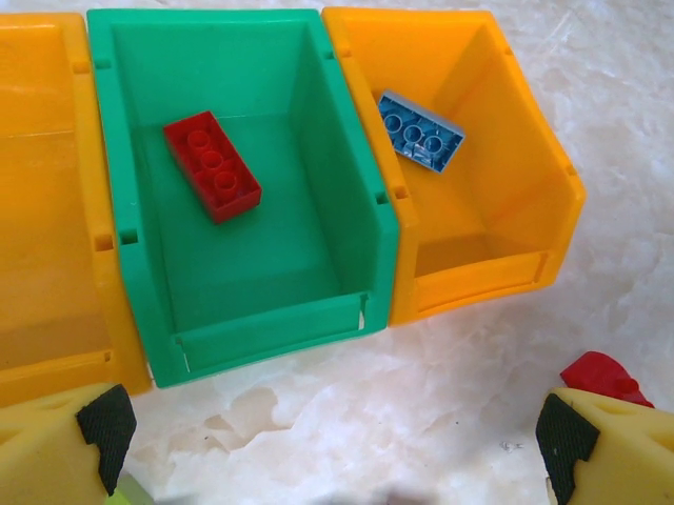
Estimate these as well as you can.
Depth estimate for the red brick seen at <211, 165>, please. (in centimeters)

25.2

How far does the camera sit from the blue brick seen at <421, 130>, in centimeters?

28.7

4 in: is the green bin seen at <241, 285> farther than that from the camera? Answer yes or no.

Yes.

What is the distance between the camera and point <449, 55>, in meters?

0.288

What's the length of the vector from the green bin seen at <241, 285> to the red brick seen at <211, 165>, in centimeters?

7.6

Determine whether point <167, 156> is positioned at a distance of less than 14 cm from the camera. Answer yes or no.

No.

